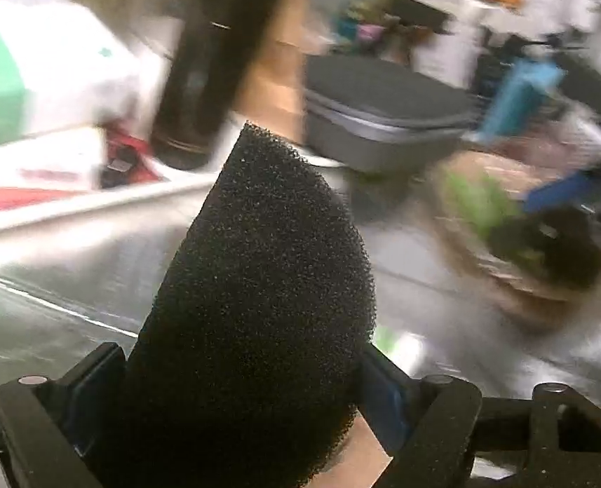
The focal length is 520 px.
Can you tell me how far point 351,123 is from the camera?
1.395ft

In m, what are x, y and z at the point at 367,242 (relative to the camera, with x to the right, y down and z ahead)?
(0.056, -0.001, 0.430)

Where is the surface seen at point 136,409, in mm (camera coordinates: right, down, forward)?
(-39, 41, 118)

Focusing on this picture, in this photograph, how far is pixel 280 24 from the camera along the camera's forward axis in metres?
0.40

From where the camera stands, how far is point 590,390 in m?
0.41

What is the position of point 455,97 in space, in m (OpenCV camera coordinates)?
(0.170, -0.156, 0.531)

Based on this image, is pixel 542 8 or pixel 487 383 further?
pixel 542 8

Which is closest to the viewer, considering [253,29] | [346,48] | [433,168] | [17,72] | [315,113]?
[17,72]

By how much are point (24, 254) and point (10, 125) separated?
7.8 cm

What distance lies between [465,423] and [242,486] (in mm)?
64

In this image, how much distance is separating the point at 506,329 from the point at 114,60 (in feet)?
1.22

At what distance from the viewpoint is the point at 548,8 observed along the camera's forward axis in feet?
2.76

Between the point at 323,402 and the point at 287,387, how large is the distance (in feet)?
0.04

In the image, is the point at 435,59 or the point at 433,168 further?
the point at 435,59

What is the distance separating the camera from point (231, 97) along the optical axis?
37.5cm

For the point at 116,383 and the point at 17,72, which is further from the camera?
the point at 17,72

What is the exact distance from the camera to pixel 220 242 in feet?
0.40

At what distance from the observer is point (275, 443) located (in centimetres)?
12.3

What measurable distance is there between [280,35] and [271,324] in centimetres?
34.3

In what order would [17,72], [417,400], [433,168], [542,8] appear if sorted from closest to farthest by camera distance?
[417,400] → [17,72] → [433,168] → [542,8]

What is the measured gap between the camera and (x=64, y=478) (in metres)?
0.06

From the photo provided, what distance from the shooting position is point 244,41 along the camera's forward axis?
13.47 inches

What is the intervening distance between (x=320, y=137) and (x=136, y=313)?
0.24 meters
